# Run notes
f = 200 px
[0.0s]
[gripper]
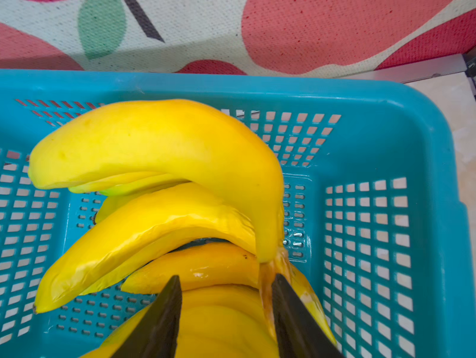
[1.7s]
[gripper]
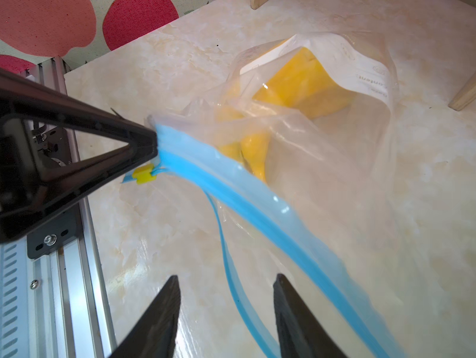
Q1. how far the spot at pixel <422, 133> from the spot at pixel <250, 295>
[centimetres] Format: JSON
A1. {"result_cm": 30.2}

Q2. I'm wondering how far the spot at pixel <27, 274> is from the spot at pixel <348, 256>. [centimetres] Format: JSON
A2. {"result_cm": 39.6}

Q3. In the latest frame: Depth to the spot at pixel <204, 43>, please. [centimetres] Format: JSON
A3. {"result_cm": 39.8}

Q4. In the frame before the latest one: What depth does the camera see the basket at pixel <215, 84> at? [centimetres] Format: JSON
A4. {"result_cm": 12.2}

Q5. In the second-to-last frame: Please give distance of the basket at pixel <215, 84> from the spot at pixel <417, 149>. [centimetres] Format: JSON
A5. {"result_cm": 12.4}

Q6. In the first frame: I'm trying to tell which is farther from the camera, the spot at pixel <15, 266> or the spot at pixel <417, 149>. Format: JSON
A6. {"result": "spot at pixel <15, 266>"}

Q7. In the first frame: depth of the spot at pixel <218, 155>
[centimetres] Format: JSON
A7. {"result_cm": 9.7}

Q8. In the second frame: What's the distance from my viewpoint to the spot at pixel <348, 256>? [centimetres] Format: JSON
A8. {"result_cm": 23.3}

